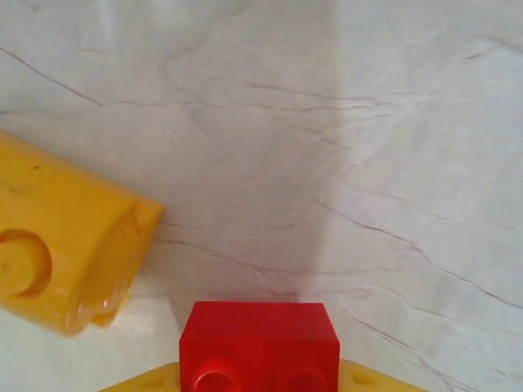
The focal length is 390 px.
Q1. Report fingertip-to-glossy red four-stud lego at pixel <259, 379> range. A rough figure will do. Reply in plain English.
A1. Right now, the glossy red four-stud lego at pixel <259, 379> is 0.02 m from the gripper tips.

